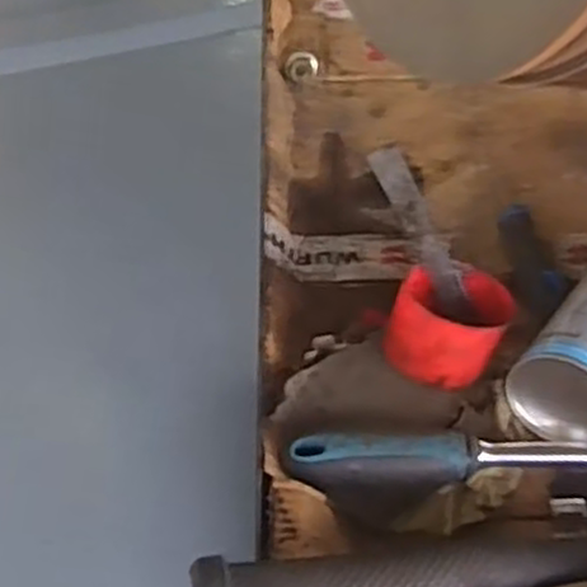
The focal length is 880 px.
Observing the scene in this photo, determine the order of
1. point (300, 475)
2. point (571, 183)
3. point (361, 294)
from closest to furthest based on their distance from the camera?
point (300, 475)
point (361, 294)
point (571, 183)

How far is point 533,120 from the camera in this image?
75.5 centimetres

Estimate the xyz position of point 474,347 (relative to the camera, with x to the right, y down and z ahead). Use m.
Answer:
(0.103, 0.032, 0.510)

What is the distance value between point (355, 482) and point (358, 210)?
0.848 feet

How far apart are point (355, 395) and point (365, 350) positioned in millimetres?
35

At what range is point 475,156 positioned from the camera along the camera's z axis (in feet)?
2.35

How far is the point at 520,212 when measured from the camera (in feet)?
2.10

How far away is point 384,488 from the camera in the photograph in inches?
18.32

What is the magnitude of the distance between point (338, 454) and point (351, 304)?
14.0 centimetres

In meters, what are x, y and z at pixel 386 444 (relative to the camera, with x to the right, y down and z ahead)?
(0.050, 0.081, 0.468)

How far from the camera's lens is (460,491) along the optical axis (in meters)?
0.48

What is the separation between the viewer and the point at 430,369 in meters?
0.51

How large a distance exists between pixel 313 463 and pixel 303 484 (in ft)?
0.05

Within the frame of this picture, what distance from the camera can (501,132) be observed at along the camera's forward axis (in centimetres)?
73.8

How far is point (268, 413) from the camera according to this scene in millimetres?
492

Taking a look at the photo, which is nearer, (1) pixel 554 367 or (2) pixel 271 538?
(2) pixel 271 538

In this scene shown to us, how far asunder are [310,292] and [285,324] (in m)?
0.03

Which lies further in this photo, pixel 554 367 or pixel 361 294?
pixel 361 294

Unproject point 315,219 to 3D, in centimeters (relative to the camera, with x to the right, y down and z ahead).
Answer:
(1.6, -5.1, 65.8)

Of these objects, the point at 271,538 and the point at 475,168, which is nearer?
the point at 271,538

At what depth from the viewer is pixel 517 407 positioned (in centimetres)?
50.8

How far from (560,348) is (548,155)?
273 millimetres

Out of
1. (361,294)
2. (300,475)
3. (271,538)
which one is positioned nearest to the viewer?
(271,538)
